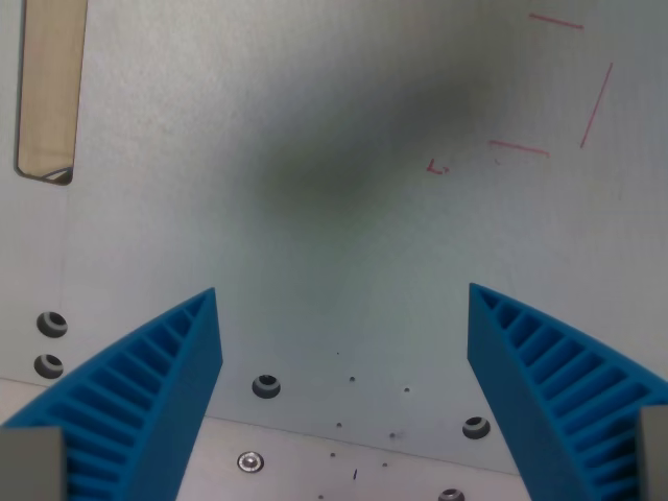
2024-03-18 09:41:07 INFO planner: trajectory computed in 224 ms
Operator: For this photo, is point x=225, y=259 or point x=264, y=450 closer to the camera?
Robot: point x=225, y=259
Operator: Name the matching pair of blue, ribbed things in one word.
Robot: Fingers
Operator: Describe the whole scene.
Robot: Two blue ribbed gripper fingers reach in over a mostly empty, pale grey surface with a few red marks near the upper right. Round holes run along its lower part, and a long tan strip with a dark edge sits at the upper left. A soft, dark shadow or reflection falls across the upper middle.
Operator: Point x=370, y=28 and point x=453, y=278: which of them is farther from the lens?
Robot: point x=453, y=278
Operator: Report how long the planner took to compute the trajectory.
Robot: 224 ms
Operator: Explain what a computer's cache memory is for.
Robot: Cache memory keeps frequently used data close to the processor so it can be reached faster than from main memory.
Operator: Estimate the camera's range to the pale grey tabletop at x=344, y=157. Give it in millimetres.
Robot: 354 mm
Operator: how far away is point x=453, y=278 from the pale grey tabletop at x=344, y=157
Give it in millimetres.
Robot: 103 mm
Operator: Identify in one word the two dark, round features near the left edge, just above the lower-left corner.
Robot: Holes
